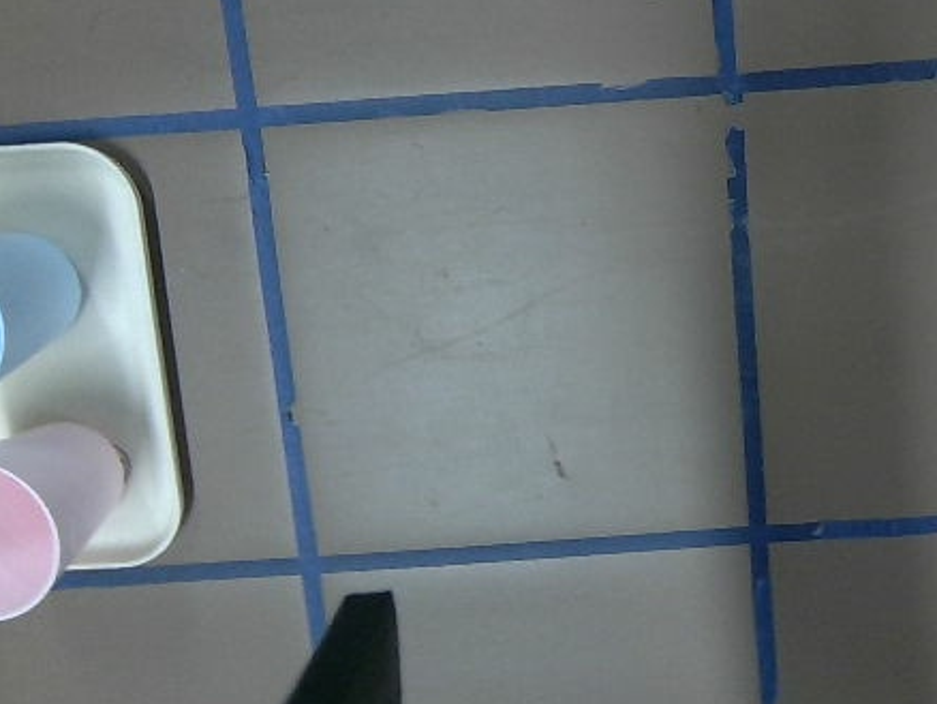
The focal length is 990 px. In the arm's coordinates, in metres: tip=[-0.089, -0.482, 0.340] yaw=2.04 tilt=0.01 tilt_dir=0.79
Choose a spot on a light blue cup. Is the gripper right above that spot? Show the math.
Light blue cup: pixel (5, 292)
Where the gripper would land: (644, 279)
Error right in the image ≈ -0.279 m
Error up in the image ≈ 0.011 m
Image right, in the arm's axes = (cos(yaw), sin(yaw)) = (cos(2.04), sin(2.04)) = (-0.452, 0.892)
Image up, in the arm's axes = (-sin(yaw), cos(yaw)) = (-0.892, -0.452)
Move = error right * image right + error up * image up = -0.279 * (-0.452, 0.892) + 0.011 * (-0.892, -0.452) = (0.116, -0.254) m
Target = tip + move = (-0.089, -0.482) + (0.116, -0.254) = (0.027, -0.736) m
Distance to move = sqrt(0.116^2 + (-0.254)^2) = 0.279 m
Lined up (within 0.02 m)? 0.279 >= 0.02, so no
